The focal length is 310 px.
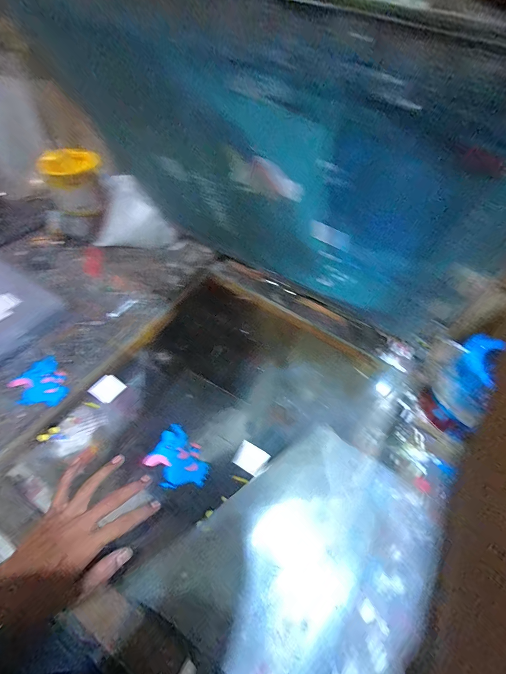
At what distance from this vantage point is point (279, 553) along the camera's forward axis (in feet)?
1.298

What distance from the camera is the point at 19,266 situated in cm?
63.8

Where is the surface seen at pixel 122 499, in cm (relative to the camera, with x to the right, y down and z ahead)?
(-16.4, 20.4, 38.4)

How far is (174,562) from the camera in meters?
0.382

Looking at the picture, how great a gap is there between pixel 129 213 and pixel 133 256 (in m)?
0.090

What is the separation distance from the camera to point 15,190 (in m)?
0.747

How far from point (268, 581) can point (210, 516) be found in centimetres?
10.4

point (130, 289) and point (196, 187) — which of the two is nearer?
point (196, 187)

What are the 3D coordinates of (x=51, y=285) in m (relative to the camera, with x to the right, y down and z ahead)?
(-0.412, -0.106, 0.624)

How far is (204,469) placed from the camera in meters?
0.449

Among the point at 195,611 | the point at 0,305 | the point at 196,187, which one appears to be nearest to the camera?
the point at 195,611

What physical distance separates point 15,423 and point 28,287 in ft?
0.913

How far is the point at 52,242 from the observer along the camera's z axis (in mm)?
686

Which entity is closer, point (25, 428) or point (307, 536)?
point (307, 536)

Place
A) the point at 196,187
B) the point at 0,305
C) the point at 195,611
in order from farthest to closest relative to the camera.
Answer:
the point at 0,305
the point at 196,187
the point at 195,611

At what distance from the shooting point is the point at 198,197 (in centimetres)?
46.5

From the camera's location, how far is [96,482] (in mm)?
390

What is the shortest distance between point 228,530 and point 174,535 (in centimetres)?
7.0

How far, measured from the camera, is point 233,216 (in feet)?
1.600

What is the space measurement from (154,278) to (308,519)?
53.4cm

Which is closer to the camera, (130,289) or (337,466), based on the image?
(337,466)

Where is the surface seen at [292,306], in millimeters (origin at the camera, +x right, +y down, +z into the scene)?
(88, -68, 674)
